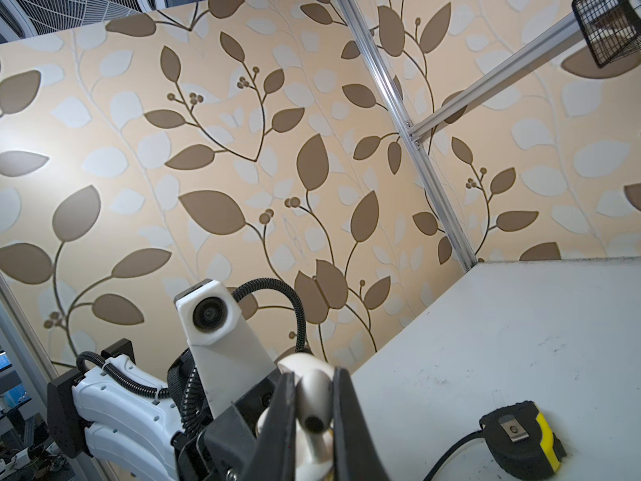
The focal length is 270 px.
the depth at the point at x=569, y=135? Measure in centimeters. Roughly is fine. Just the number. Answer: 55
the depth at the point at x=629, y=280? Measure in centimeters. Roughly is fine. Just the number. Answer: 48
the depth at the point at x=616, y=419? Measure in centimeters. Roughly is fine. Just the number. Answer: 32
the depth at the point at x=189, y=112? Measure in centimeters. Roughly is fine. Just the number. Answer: 64
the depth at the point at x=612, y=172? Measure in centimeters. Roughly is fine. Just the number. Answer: 52
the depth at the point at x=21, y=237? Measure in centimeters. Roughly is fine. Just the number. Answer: 51
